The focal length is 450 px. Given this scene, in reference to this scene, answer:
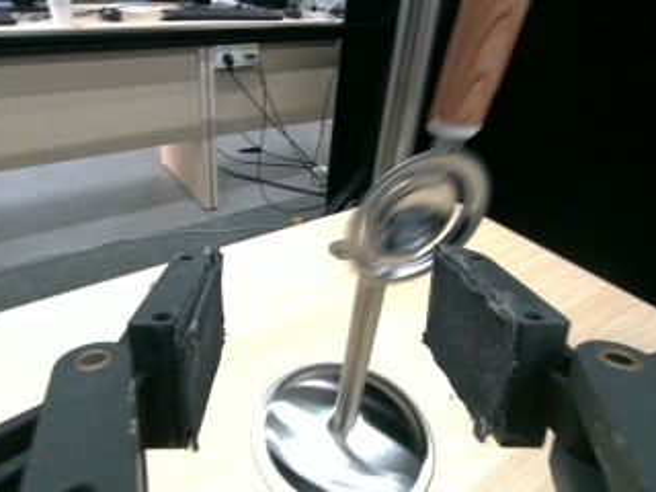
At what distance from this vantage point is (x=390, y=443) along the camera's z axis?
0.360 m

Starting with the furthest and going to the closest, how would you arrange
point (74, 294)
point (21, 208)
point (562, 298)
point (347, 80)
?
point (21, 208), point (347, 80), point (562, 298), point (74, 294)

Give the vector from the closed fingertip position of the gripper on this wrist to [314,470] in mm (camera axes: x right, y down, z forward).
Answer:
(-11, 160, 216)

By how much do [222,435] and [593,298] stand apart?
1.583 feet

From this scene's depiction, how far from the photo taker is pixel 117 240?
160.0 cm

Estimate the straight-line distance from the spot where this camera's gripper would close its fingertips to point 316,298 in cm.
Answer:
39.8

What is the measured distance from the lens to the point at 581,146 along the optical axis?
106.7cm

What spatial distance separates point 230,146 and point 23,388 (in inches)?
81.66

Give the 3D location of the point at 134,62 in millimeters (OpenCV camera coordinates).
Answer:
(-627, -593, 1384)

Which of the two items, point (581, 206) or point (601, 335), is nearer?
point (601, 335)

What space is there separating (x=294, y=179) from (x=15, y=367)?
1.837 metres

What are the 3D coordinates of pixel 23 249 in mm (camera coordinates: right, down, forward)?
(-1082, 11, 1488)

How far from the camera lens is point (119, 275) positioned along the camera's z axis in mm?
1446

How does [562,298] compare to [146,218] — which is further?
[146,218]

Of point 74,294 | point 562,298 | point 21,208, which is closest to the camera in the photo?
point 74,294

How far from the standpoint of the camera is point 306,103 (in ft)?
6.073

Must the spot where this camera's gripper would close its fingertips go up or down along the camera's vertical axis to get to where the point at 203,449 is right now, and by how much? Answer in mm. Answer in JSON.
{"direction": "down", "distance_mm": 151}

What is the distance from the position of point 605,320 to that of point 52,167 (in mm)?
2253

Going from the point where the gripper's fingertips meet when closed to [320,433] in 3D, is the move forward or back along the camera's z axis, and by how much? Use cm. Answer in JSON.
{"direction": "forward", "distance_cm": 24.4}

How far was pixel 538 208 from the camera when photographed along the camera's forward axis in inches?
46.80

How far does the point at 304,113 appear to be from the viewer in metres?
1.870

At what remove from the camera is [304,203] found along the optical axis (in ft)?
6.558

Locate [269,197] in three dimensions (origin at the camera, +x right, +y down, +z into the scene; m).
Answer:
(-0.271, -0.220, 2.019)

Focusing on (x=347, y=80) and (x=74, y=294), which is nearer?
(x=74, y=294)

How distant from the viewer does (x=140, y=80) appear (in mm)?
1424

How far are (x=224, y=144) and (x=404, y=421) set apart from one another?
214.2 cm

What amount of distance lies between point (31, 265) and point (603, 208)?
1.677m
